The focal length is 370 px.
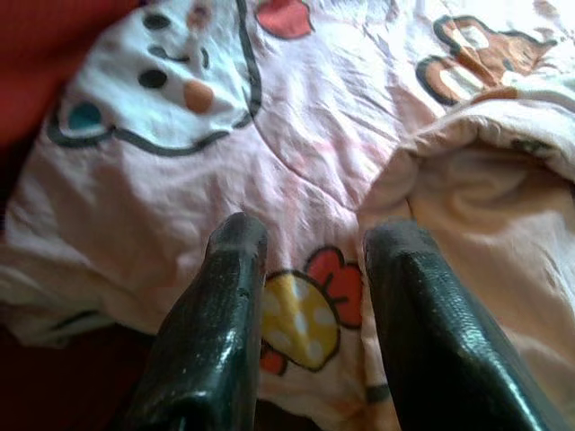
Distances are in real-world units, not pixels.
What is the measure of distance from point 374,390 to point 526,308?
10.0cm

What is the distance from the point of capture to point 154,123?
27.4 centimetres

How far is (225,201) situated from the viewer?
9.84 inches

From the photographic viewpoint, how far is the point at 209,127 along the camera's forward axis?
0.281 m

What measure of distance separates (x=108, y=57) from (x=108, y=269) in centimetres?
17.1

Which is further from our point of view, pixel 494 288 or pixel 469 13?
pixel 469 13

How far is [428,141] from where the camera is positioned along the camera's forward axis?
222 millimetres

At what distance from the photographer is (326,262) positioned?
0.241 metres

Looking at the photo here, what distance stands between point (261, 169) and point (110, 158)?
109mm

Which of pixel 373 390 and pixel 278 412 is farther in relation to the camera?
pixel 278 412

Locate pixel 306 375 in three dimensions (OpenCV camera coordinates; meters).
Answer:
(0.012, 0.109, 0.244)

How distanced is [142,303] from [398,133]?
24.4 centimetres

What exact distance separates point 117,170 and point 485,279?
253 millimetres

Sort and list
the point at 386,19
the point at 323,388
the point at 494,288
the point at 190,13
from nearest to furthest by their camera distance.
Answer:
the point at 494,288 < the point at 323,388 < the point at 190,13 < the point at 386,19

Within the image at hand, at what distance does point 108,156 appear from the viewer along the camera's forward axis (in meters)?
0.259

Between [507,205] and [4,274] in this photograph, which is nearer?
[507,205]

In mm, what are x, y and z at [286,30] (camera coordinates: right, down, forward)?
(-2, -179, 350)

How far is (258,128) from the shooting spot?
11.25 inches

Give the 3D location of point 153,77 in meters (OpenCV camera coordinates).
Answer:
(-0.109, -0.111, 0.290)

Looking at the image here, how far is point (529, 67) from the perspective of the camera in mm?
382

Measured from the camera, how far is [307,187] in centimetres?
25.9

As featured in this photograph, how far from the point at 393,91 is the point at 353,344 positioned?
232mm

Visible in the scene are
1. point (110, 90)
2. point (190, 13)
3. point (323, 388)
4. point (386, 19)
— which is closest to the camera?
point (323, 388)
